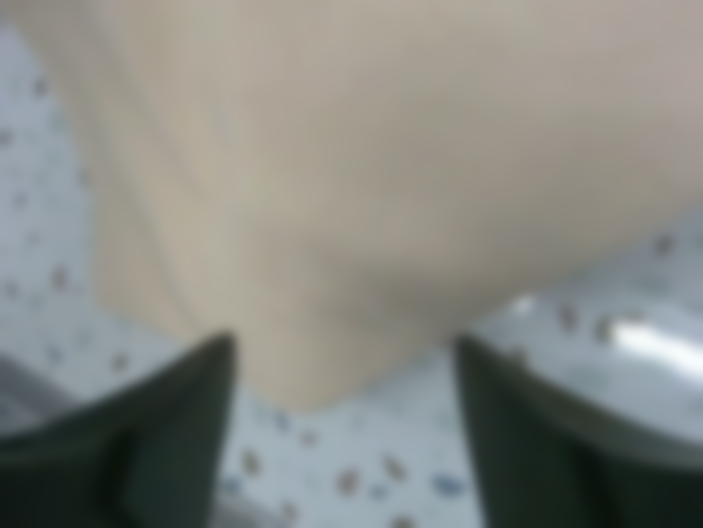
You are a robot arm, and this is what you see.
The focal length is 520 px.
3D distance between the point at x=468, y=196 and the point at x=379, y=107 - 5 cm
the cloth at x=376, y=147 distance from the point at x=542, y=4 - 7 cm
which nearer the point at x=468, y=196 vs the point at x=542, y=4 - the point at x=542, y=4
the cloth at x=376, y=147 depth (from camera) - 19 cm
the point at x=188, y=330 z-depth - 30 cm
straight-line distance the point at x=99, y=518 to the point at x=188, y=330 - 24 cm
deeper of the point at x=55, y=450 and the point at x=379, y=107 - the point at x=379, y=107
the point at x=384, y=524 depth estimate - 29 cm
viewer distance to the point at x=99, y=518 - 7 cm
